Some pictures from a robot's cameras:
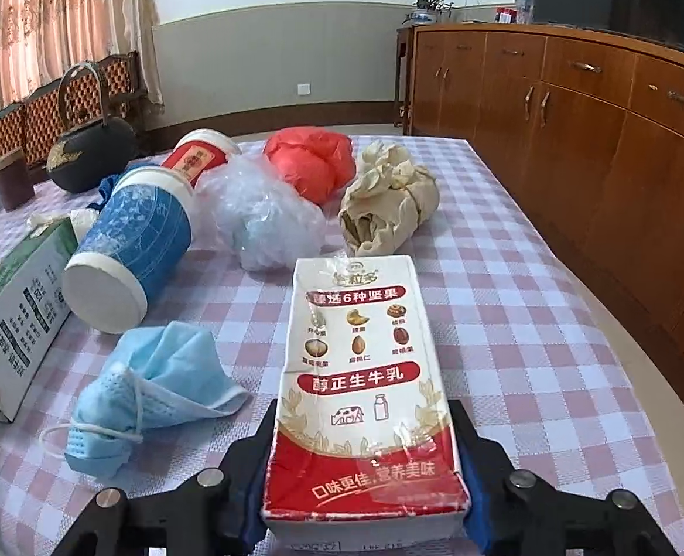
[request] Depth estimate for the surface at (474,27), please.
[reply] Maybe 120.3 cm.
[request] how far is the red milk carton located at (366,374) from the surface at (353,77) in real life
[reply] Around 267.7 cm, point to point.
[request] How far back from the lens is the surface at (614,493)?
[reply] Maybe 5.5 cm.
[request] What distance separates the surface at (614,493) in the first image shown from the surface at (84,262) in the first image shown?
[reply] roughly 21.7 cm
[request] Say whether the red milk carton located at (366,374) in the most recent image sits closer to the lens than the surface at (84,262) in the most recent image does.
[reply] yes
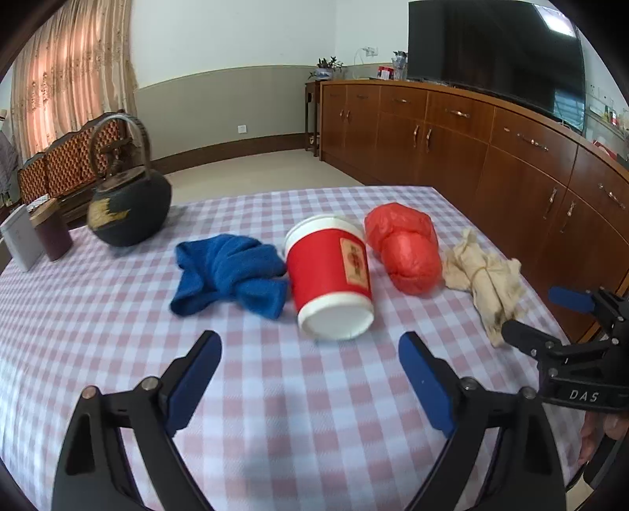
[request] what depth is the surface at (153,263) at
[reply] It's about 25.3 cm away.
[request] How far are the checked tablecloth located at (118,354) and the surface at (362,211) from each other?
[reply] That's roughly 34.8 cm.
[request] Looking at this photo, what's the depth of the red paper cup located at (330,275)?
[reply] The depth is 15.6 cm.
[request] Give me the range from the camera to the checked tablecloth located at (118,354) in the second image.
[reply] 15.6 cm from the camera.
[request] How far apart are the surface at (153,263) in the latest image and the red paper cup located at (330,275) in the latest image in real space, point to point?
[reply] Best guess: 22.7 cm.
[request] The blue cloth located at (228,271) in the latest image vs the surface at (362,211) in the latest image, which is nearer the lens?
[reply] Looks like the blue cloth located at (228,271) in the latest image.
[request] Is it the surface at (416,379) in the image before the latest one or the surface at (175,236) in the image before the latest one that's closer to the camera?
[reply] The surface at (416,379) in the image before the latest one.
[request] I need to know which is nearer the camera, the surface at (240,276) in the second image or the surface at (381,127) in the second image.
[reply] The surface at (240,276) in the second image, it seems.
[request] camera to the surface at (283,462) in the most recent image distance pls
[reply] The depth is 10.9 cm.
